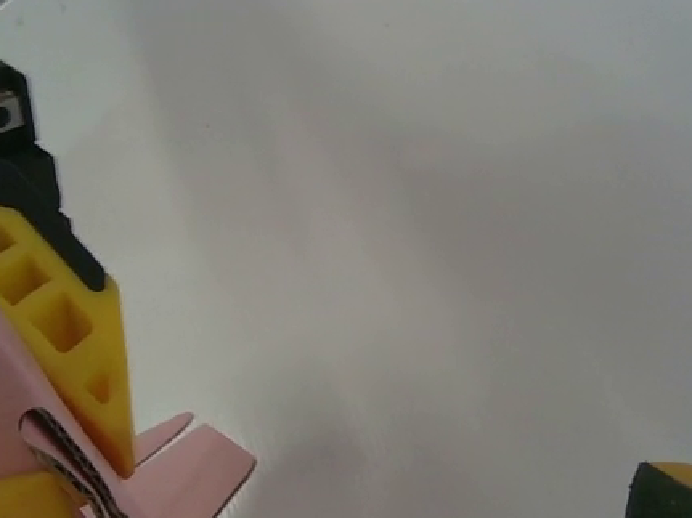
The spot at pixel (609, 210) is how far from the camera? Answer: about 285mm
From where this photo was taken, how far away is the spot at pixel (145, 291)? Answer: about 375mm
What is the distance between the camera and the spot at pixel (156, 77)? Answer: about 450mm
From where this photo was taken, how far away is the spot at pixel (591, 80)? Answer: about 314mm
Work out how far the spot at pixel (649, 420) is from the camera's viewpoint. Answer: about 246mm
Guess how far the spot at pixel (673, 335) is from the lens. Answer: about 254mm
What distance is the spot at pixel (455, 45) from the camera at? Answer: about 356mm
Not the pixel distance, the real one: how far is the spot at pixel (649, 420) from the spot at pixel (156, 77)? Answer: about 381mm
